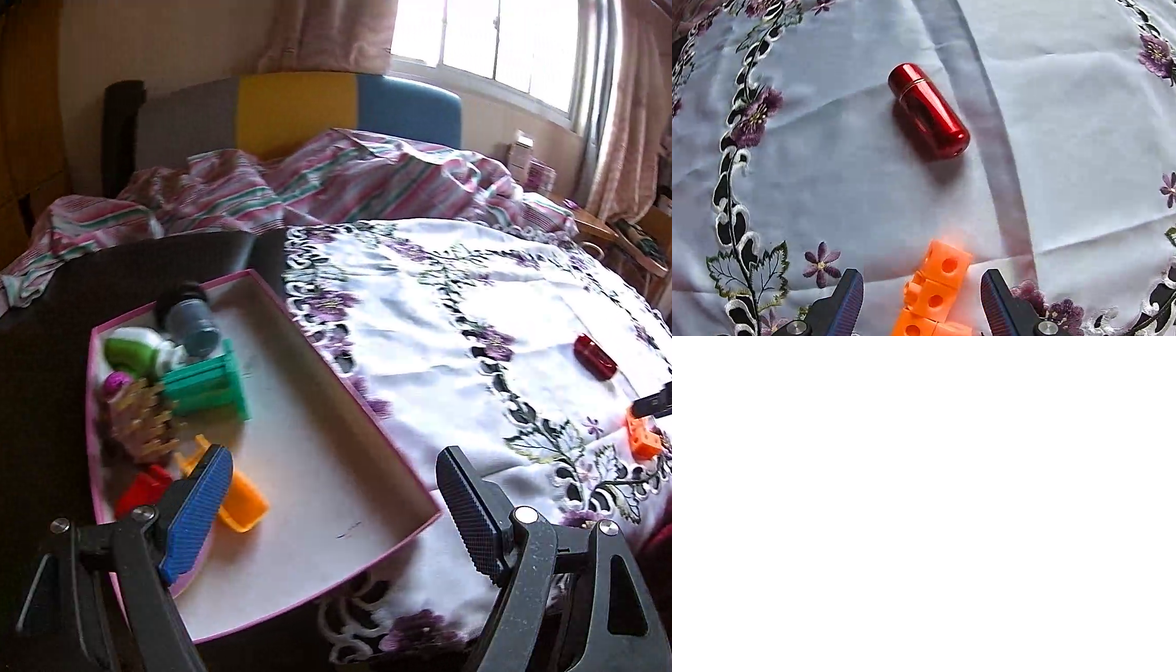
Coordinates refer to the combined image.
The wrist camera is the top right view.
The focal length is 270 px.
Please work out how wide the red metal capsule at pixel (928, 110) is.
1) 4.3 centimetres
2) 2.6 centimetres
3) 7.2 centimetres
2
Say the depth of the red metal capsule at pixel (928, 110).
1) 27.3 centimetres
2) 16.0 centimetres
2
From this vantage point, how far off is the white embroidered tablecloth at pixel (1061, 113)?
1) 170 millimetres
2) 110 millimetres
1
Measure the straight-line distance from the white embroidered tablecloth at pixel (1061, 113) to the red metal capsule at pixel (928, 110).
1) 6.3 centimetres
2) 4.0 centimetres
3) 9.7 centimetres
3
